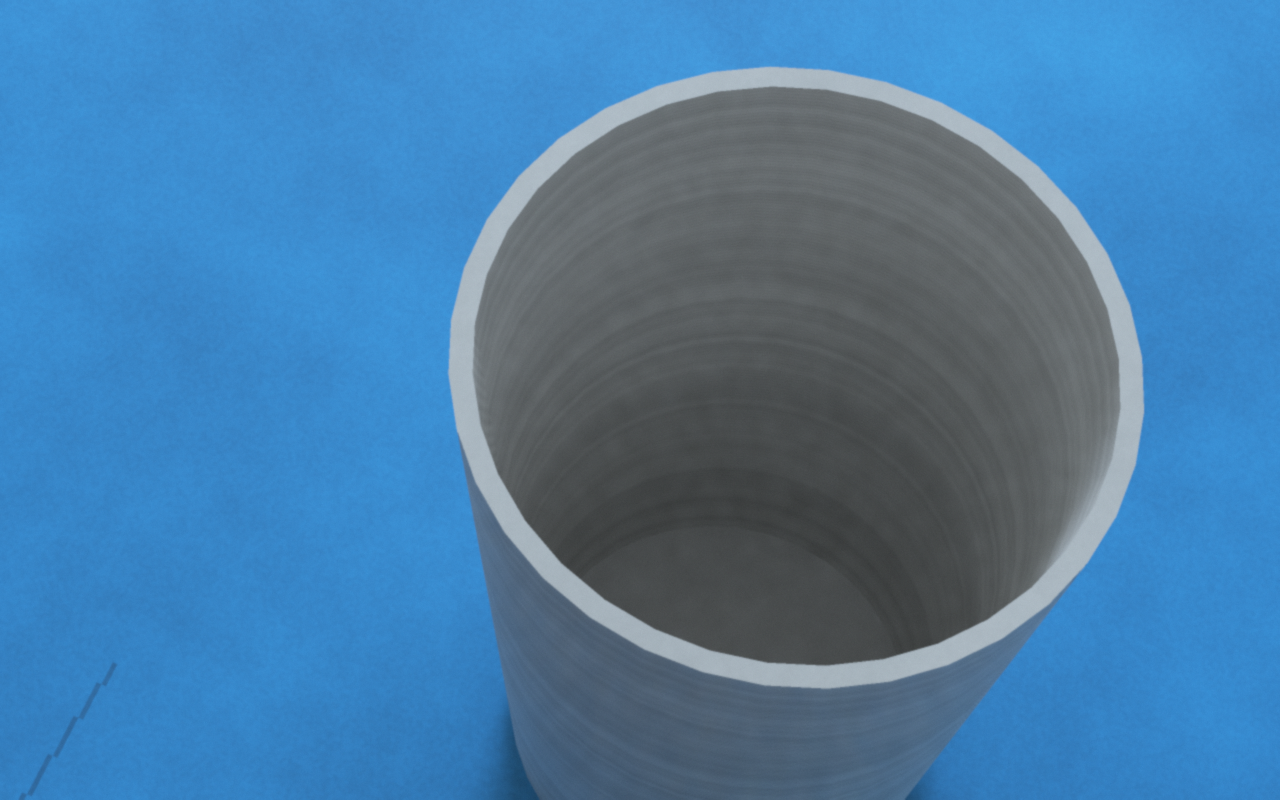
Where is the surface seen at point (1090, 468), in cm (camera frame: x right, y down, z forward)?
(5.8, 0.9, 52.9)

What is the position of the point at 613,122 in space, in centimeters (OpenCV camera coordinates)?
(-0.3, -3.6, 53.4)

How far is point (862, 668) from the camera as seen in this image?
0.50 metres

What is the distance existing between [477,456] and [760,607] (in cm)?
12.0

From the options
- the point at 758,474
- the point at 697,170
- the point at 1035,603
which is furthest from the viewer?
the point at 758,474

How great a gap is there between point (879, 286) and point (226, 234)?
4.95 inches

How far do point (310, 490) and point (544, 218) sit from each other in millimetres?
107

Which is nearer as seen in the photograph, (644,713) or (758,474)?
(644,713)

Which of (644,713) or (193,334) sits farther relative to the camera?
(193,334)

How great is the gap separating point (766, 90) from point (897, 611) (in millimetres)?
107

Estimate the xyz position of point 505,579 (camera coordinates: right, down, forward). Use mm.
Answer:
(-17, 23, 527)

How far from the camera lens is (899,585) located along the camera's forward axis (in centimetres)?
61.2

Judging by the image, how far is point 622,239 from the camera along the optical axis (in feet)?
1.82

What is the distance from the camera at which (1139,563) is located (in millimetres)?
634

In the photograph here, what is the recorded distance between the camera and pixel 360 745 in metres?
0.61

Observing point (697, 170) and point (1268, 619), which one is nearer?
point (697, 170)

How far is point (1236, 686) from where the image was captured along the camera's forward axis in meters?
0.63

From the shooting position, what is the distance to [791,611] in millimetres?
622

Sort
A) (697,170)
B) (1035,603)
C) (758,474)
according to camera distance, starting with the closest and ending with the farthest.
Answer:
(1035,603) < (697,170) < (758,474)

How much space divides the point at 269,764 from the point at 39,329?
0.08m

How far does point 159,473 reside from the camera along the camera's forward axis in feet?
2.06

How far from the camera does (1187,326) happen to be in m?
0.65

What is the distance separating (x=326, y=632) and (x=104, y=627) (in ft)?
0.11
